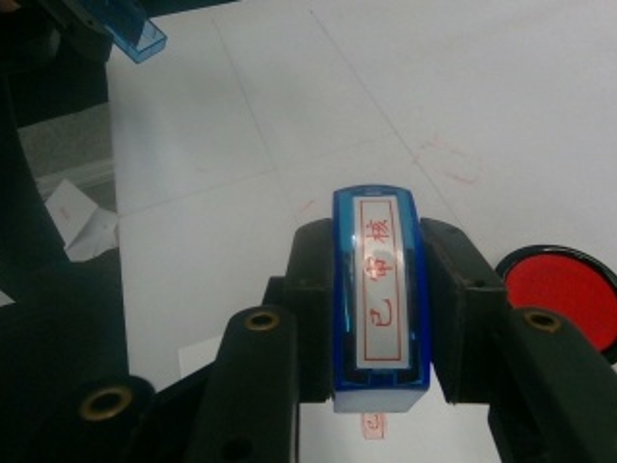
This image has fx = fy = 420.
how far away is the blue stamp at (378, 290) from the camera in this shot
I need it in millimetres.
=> 83 millimetres.
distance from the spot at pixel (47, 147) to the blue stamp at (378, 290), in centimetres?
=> 155 centimetres.
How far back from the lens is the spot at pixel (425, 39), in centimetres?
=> 37 centimetres.
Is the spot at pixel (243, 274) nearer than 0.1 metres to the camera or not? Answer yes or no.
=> No.
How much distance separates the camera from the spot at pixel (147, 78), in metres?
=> 0.37 metres.
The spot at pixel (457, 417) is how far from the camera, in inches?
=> 7 inches.
